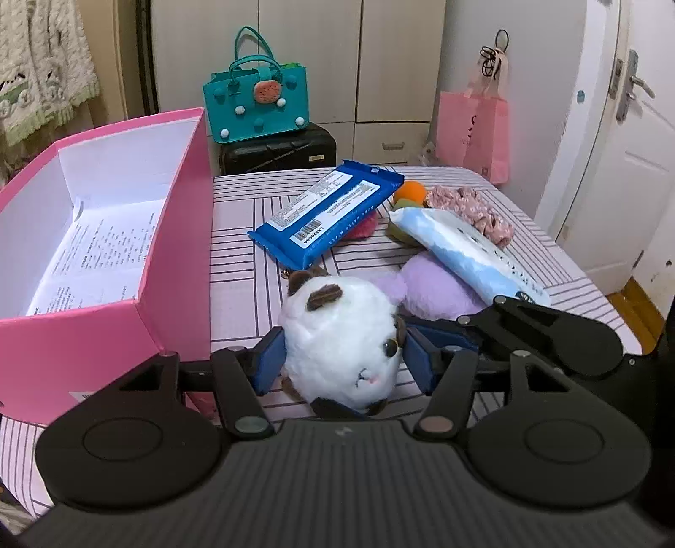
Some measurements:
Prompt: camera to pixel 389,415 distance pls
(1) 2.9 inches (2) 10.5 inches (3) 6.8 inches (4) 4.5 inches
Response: 3

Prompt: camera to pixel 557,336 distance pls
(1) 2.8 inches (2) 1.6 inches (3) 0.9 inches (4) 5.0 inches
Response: 4

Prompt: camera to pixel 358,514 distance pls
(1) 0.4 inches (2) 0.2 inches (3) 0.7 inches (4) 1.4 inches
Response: 4

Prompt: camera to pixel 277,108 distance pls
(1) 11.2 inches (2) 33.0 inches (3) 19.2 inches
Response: 2

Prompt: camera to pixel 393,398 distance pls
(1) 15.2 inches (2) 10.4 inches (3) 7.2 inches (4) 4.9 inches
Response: 3

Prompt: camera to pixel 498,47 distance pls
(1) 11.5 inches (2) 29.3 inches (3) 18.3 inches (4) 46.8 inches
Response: 2

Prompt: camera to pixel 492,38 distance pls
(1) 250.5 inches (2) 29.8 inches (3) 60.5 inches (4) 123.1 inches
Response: 2

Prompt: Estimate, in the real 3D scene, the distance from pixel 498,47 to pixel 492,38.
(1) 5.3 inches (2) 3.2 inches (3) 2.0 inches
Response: 3

